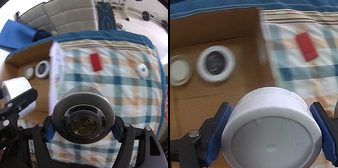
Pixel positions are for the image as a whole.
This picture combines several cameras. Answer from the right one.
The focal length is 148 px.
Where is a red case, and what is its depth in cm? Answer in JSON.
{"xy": [306, 46], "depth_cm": 34.5}
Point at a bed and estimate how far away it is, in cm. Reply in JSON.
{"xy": [329, 70], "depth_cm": 34.3}
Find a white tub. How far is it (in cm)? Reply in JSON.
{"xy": [272, 135], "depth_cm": 8.0}
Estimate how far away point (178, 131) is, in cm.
25.5
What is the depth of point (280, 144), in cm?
8.0
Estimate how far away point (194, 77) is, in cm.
29.1
